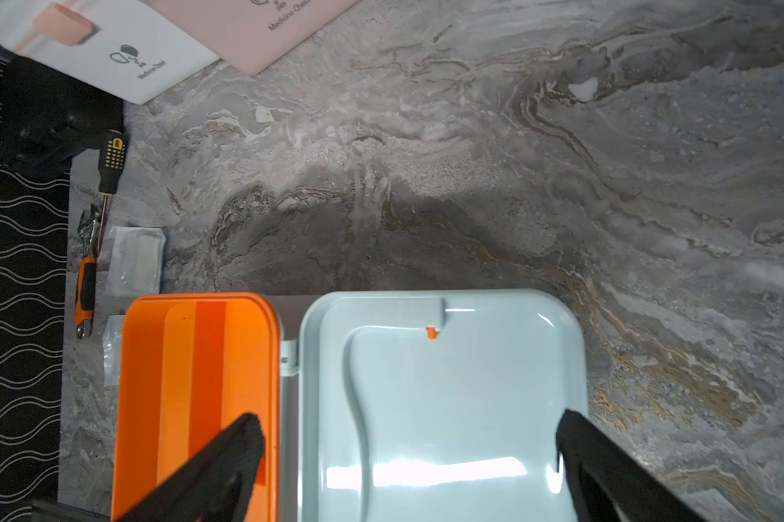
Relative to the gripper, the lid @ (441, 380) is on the right.
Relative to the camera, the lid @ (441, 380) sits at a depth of nineteen centimetres.
